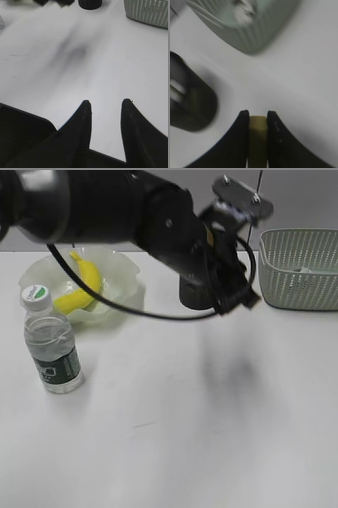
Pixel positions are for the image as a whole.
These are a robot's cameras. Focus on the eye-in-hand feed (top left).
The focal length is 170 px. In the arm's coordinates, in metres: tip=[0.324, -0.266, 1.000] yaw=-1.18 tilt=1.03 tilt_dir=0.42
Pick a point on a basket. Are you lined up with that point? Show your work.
Basket: pixel (160, 12)
Going straight down, the gripper lands at: (110, 162)
Offset right in the picture ~ 0.134 m
Offset up in the picture ~ 0.332 m
Picture right, in the arm's axes = (cos(yaw), sin(yaw)) = (cos(-1.18), sin(-1.18)) = (0.381, -0.925)
Picture up, in the arm's axes = (-sin(yaw), cos(yaw)) = (0.925, 0.381)
Move = offset right * picture right + offset up * picture up = 0.134 * (0.381, -0.925) + 0.332 * (0.925, 0.381) = (0.358, 0.003) m
Target = tip + move = (0.324, -0.266) + (0.358, 0.003) = (0.682, -0.263) m
Distance to move = sqrt(0.358**2 + 0.003**2) = 0.358 m
Lined up (within 0.02 m)? 0.358 >= 0.02, so no
